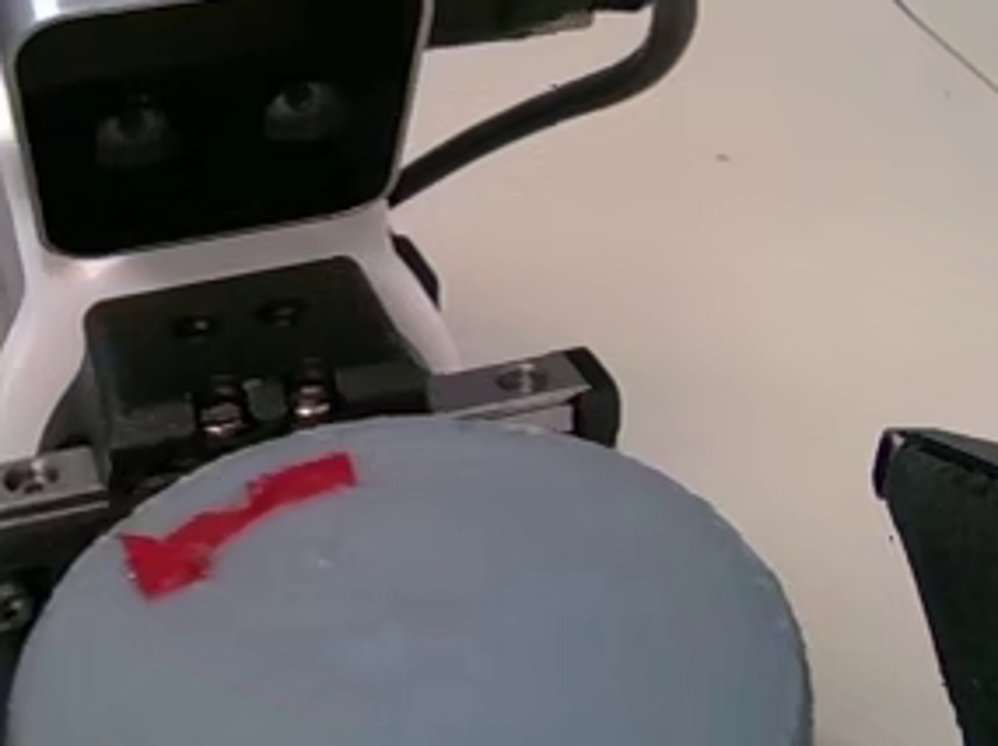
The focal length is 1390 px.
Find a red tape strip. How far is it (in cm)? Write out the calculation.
Position in the image: (173, 562)
Opposite edges: (129, 572), (354, 474)
Size in pixels = √((354 − 129)² + (572 − 474)²) = 245 px
Real size ≈ 1.6 cm
Depth = focal length × real size / size in pixels = 1390 × 1.6 / 245 = 9.1 cm
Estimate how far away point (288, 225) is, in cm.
16.6
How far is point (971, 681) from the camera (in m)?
0.091
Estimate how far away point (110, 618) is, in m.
0.088
